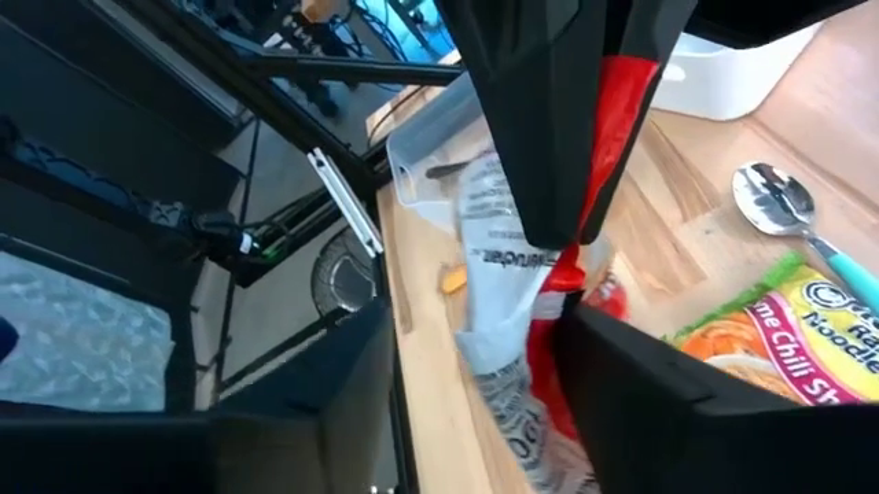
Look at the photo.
### To slide the spoon at pixel x=773, y=199 to the horizontal centre of the photo, which way should it move, right or left?
left

### An arrow drawn on the photo from the spoon at pixel x=773, y=199 to the red-and-white ramen packet at pixel x=526, y=280 points which way horizontally, left or right?
left

